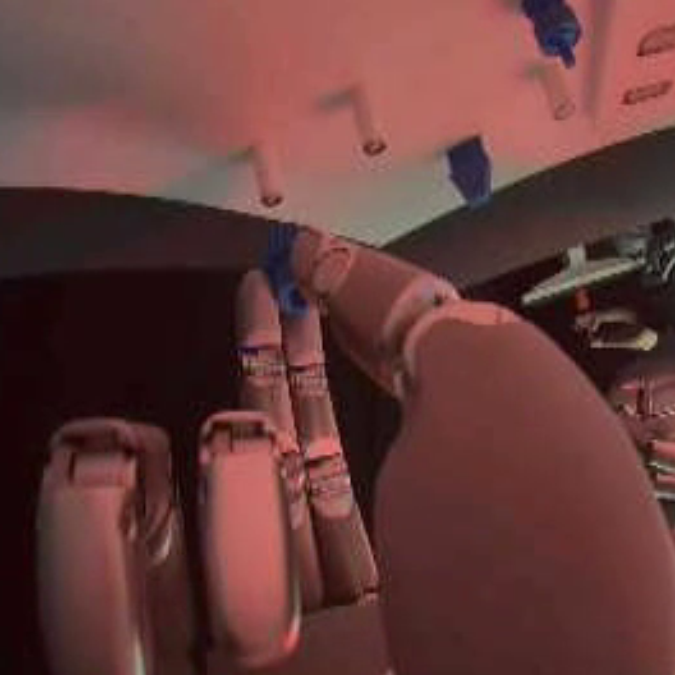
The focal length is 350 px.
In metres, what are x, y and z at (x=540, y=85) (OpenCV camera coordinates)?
(0.082, -0.089, 0.118)

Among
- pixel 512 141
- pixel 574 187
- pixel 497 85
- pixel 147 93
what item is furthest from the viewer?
pixel 574 187

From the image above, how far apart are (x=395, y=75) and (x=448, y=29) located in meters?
0.02

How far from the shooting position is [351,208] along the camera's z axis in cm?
20.3

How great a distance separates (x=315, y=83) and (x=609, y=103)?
13.3 cm

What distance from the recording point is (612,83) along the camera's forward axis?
0.10 m

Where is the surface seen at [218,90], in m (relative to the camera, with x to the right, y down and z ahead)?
(-0.037, -0.061, 0.096)

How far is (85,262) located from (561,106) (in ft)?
0.75

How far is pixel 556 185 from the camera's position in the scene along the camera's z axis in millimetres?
233

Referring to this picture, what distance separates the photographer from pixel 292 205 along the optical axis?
180mm

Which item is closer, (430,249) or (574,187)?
(574,187)

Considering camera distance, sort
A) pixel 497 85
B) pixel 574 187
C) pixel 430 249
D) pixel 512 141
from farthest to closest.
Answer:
pixel 430 249, pixel 574 187, pixel 512 141, pixel 497 85

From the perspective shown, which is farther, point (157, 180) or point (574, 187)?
point (574, 187)

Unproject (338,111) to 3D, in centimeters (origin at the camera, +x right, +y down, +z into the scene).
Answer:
(-0.1, -6.8, 12.1)

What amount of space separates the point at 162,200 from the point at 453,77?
5.03 inches

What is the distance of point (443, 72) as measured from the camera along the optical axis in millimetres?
110

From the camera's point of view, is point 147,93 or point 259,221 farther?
point 259,221

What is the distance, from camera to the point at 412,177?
0.605 feet

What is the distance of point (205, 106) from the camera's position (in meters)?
0.10

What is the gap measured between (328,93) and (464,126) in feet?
0.23

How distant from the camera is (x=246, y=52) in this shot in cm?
8.6

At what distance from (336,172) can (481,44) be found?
0.267ft

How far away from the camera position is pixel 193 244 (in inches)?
7.72
